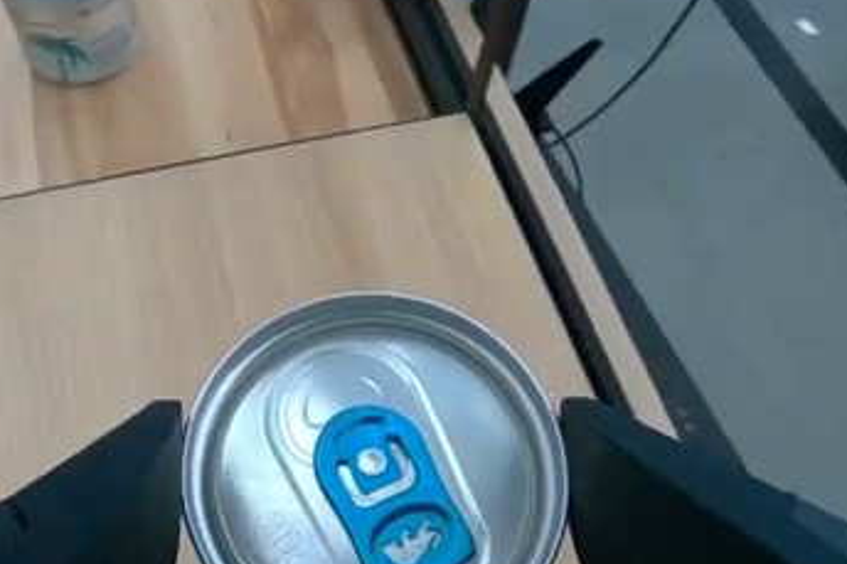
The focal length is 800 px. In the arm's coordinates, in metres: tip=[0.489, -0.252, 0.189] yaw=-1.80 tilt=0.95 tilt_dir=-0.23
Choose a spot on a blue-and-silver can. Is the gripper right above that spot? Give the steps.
Blue-and-silver can: at (375, 496)
Where the gripper would land: (383, 429)
Offset right in the picture ≈ -0.001 m
Offset up in the picture ≈ -0.008 m
Picture right, in the arm's axes = (cos(yaw), sin(yaw)) = (cos(-1.80), sin(-1.80)) = (-0.227, -0.974)
Picture up, in the arm's axes = (-sin(yaw), cos(yaw)) = (0.974, -0.227)
Move = offset right × picture right + offset up × picture up = -0.001 × (-0.227, -0.974) + (-0.008) × (0.974, -0.227) = (-0.008, 0.003) m
Goal = tip + move = (0.489, -0.252) + (-0.008, 0.003) = (0.481, -0.249) m
Length of the move = √((-0.008)² + 0.003²) = 0.009 m
Lined up (within 0.02 m)? 0.009 < 0.02, so yes
